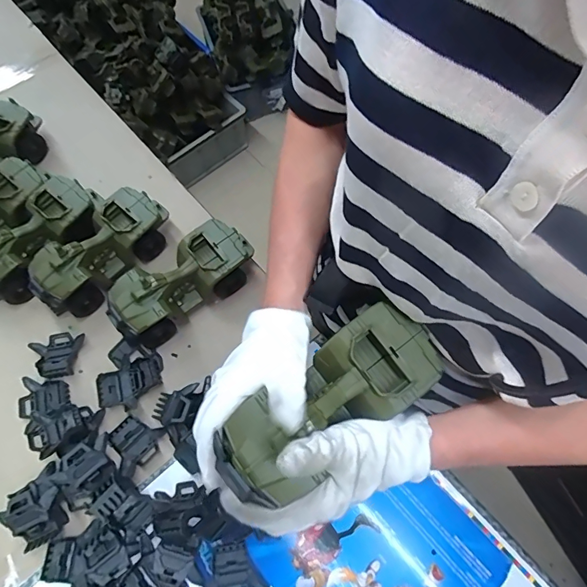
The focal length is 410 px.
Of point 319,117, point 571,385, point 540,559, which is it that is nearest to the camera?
point 571,385

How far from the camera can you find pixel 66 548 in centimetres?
43.7

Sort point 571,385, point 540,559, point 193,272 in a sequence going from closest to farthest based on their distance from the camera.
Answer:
1. point 571,385
2. point 193,272
3. point 540,559

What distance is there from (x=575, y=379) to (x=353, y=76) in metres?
0.22

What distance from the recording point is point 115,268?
56.1 centimetres

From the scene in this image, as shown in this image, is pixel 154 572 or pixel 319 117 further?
pixel 154 572

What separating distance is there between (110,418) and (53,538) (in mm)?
128

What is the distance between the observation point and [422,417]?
1.076 ft

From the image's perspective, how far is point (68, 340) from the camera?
53.9 cm

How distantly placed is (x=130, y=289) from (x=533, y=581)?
0.55 meters

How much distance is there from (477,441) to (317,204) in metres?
0.24

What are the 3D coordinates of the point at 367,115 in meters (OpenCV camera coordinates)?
(0.040, -0.096, 0.223)

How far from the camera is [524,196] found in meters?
0.18

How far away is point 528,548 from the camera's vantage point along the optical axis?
1.06 metres

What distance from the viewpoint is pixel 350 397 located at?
321mm

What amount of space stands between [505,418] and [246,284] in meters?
0.36

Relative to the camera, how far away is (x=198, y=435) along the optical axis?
315 mm

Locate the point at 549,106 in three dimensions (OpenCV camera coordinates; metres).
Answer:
(0.103, -0.075, 0.166)

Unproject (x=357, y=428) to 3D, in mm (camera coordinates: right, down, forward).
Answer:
(48, 102, 310)

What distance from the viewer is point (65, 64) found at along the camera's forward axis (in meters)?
0.79

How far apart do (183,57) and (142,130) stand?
0.30m

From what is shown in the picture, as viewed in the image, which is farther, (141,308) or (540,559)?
(540,559)

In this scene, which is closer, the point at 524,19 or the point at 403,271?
the point at 524,19
